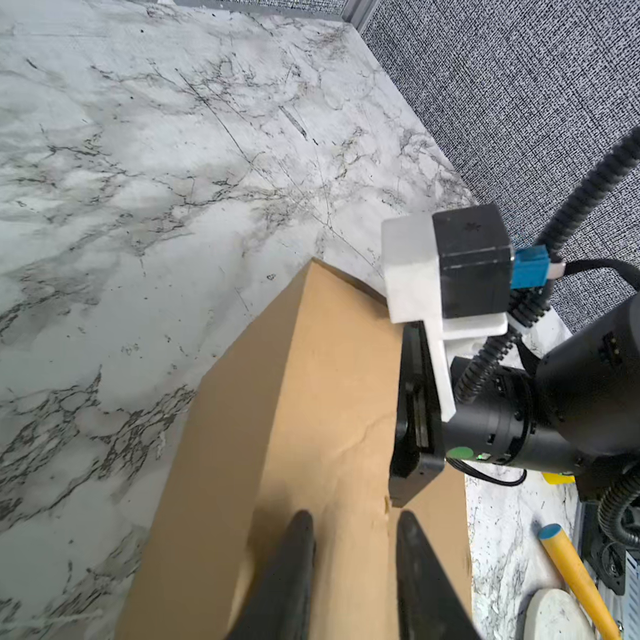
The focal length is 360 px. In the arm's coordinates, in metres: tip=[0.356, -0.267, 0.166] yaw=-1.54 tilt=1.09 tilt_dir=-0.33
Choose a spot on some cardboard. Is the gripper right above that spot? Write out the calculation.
Cardboard: at (288, 434)
Going straight down, the gripper lands at: (341, 536)
Offset right in the image ≈ -0.016 m
Offset up in the image ≈ 0.024 m
Image right, in the arm's axes = (cos(yaw), sin(yaw)) = (cos(-1.54), sin(-1.54)) = (0.031, -1.000)
Image up, in the arm's axes = (-sin(yaw), cos(yaw)) = (1.000, 0.031)
Move = offset right · image right + offset up · image up = -0.016 · (0.031, -1.000) + 0.024 · (1.000, 0.031) = (0.024, 0.017) m
Goal = tip + move = (0.356, -0.267) + (0.024, 0.017) = (0.380, -0.250) m
Distance to move = √(0.024² + 0.017²) = 0.029 m
Lined up (within 0.02 m)? 0.029 ≥ 0.02, so no
